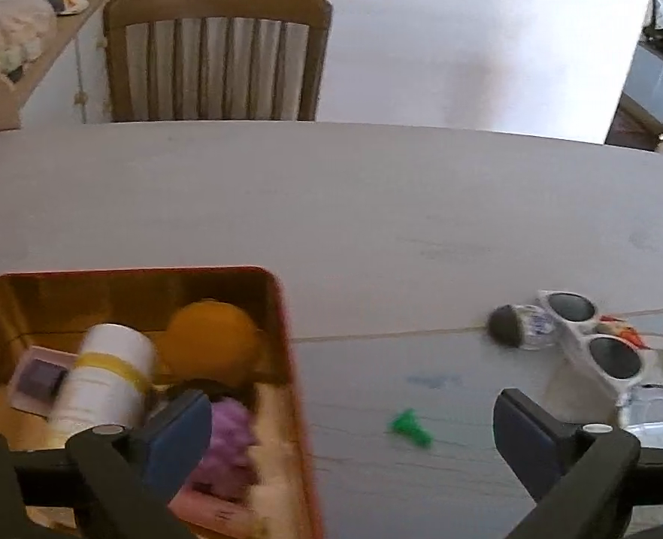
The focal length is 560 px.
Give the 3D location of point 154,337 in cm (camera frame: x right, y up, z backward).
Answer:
(-11.1, -4.2, -33.9)

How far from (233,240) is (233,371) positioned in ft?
0.549

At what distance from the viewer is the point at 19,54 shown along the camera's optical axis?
599 mm

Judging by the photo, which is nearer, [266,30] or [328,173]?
[328,173]

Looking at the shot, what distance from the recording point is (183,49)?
105.7cm

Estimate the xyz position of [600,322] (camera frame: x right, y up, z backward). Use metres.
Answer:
(0.204, -0.040, -0.391)

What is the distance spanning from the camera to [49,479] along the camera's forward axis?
82mm

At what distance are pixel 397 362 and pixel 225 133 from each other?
1.065 ft

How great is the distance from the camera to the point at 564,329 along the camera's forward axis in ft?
1.216

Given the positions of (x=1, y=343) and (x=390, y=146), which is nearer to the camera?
(x=1, y=343)

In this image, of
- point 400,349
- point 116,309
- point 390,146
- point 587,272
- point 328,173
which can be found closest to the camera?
point 116,309

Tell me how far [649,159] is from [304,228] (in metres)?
0.492

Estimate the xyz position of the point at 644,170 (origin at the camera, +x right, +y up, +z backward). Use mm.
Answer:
(393, 125, -623)

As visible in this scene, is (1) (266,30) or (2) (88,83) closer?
(2) (88,83)

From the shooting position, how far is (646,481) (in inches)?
3.20

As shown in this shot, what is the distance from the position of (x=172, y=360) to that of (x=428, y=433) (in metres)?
0.153

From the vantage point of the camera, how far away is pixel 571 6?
3.830ft

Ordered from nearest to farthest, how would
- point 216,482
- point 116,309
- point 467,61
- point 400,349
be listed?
point 216,482
point 116,309
point 400,349
point 467,61

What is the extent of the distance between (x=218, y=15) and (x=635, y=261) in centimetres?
89.6

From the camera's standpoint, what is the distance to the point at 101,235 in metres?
0.427

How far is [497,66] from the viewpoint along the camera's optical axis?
125.4 centimetres

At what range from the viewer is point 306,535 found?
9.37 inches

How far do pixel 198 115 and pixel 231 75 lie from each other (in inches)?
4.41
